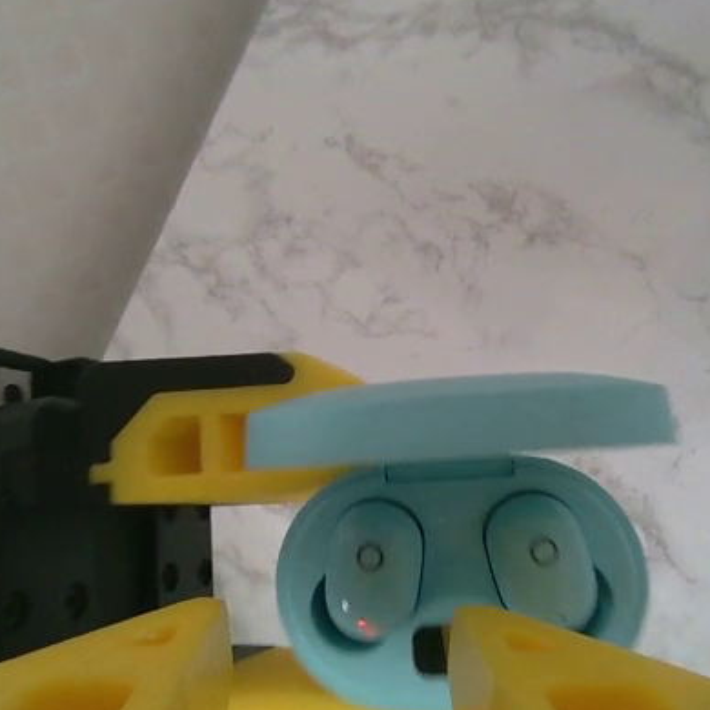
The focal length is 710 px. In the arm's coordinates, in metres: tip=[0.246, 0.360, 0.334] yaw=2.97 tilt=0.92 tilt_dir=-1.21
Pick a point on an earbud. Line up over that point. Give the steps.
Earbud: pixel (375, 550)
Where the gripper would land: (413, 618)
Error right in the image ≈ -0.005 m
Error up in the image ≈ 0.010 m
Image right, in the arm's axes = (cos(yaw), sin(yaw)) = (cos(2.97), sin(2.97)) = (-0.985, 0.171)
Image up, in the arm's axes = (-sin(yaw), cos(yaw)) = (-0.171, -0.985)
Move = error right * image right + error up * image up = -0.005 * (-0.985, 0.171) + 0.010 * (-0.171, -0.985) = (0.003, -0.011) m
New position = tip + move = (0.246, 0.360) + (0.003, -0.011) = (0.249, 0.349) m
Length of the move = sqrt(0.003^2 + (-0.011)^2) = 0.011 m
Lined up before moving (within 0.02 m)? 0.011 < 0.02, so yes
